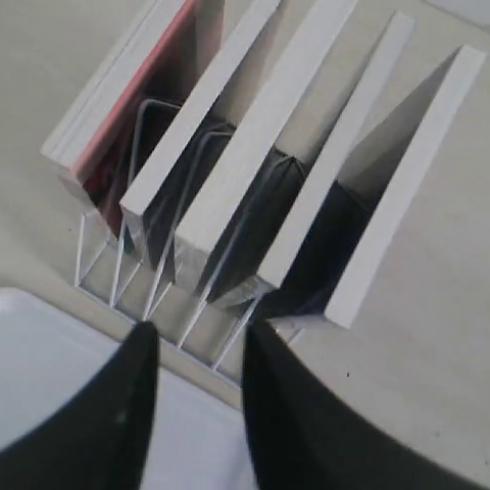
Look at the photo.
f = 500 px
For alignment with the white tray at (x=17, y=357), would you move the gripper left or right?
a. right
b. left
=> b. left
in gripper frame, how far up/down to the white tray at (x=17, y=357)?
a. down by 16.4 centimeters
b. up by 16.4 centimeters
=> a. down by 16.4 centimeters
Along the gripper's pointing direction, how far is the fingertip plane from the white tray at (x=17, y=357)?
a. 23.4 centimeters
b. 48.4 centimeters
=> a. 23.4 centimeters
